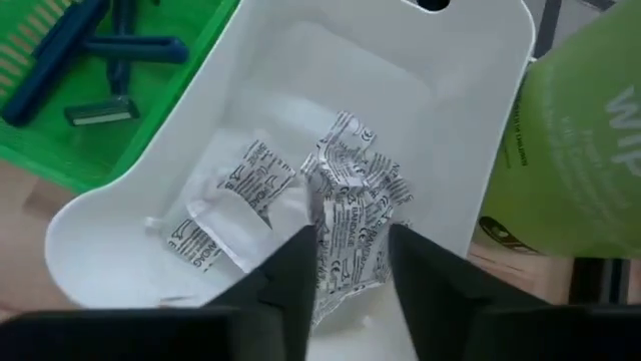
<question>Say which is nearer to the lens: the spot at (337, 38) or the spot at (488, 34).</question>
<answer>the spot at (488, 34)</answer>
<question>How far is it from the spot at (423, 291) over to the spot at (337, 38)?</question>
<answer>189 mm</answer>
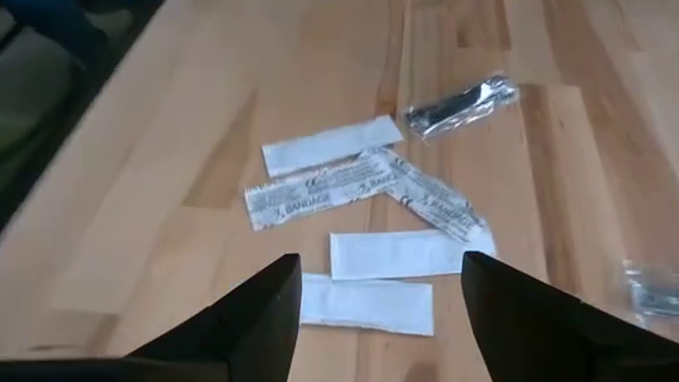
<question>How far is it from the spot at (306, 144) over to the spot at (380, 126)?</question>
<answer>52 mm</answer>
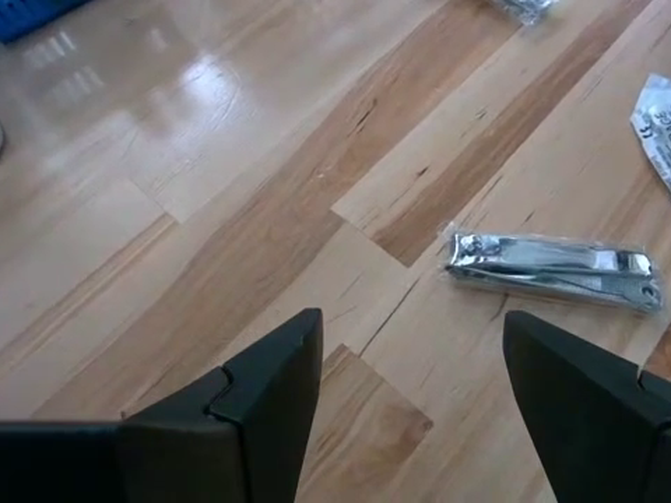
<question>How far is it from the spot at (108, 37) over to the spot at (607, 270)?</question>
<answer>283 mm</answer>
